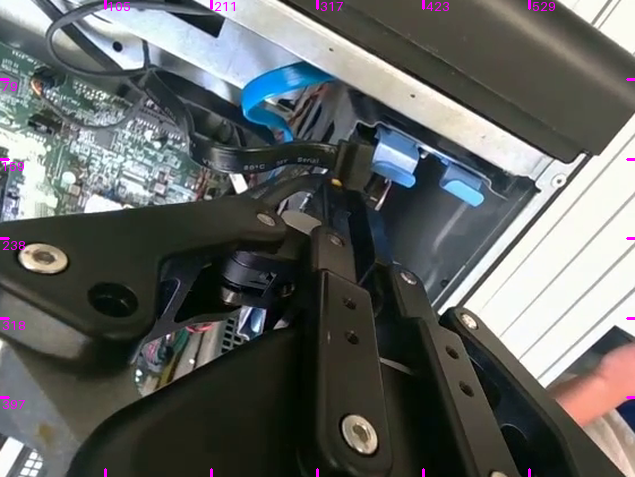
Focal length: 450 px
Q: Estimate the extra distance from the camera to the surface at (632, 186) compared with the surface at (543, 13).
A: The surface at (632, 186) sits 0.212 metres further back.
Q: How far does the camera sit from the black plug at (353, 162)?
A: About 0.125 metres from the camera.
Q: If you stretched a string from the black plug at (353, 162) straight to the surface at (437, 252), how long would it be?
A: Roughly 0.097 metres in a straight line.
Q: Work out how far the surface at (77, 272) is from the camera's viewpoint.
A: 0.071 metres from the camera.
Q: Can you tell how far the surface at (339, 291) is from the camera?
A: The surface at (339, 291) sits about 0.097 metres away.
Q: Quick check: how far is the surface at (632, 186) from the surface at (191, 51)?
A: 0.337 metres or so.
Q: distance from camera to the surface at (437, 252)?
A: About 0.206 metres from the camera.
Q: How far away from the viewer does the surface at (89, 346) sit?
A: Close to 0.065 metres.
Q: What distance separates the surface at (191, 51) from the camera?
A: Roughly 0.191 metres.
